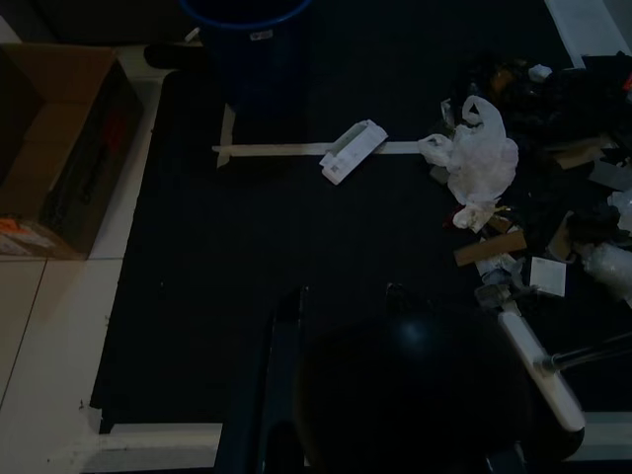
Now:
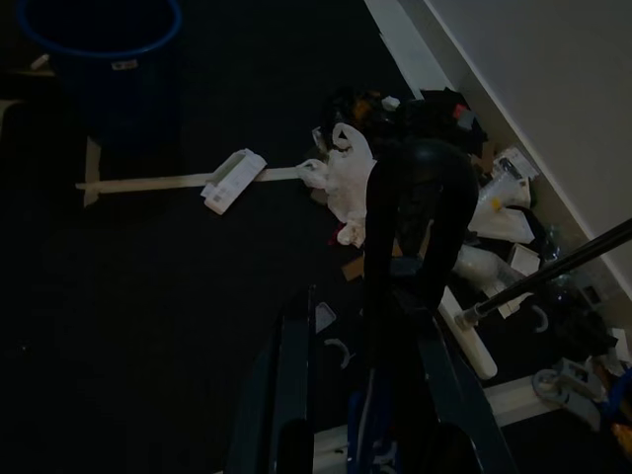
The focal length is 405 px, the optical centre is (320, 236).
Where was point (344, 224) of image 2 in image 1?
[462, 206]
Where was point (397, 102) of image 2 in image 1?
[548, 71]
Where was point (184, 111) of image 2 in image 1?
[313, 79]
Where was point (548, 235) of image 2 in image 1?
out of view
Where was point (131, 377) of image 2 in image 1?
[240, 326]
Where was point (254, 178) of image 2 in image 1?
[373, 150]
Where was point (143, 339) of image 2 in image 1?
[253, 294]
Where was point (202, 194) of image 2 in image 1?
[321, 163]
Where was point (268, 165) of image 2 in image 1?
[389, 138]
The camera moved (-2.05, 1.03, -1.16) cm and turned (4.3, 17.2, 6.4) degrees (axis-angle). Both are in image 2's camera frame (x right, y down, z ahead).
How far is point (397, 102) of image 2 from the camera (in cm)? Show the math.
Match in image 1: (548, 71)
Lens distortion: small
With the camera's turn undone = (548, 71) rotated by (-4.3, -17.2, -6.4) degrees = (389, 105)
Shift in x = 389 - 397 = -8 px, too small to triangulate
Depth by eye ~ 103.0 cm
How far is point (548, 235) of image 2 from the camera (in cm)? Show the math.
Match in image 1: out of view, so can't triangulate
Depth by eye ~ 87.8 cm
